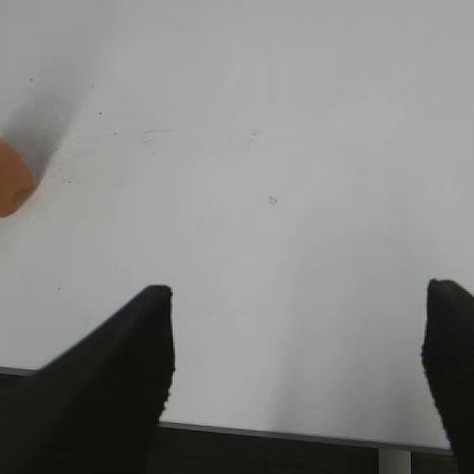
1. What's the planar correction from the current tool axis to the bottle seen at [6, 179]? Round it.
Shift 23cm left and 6cm down.
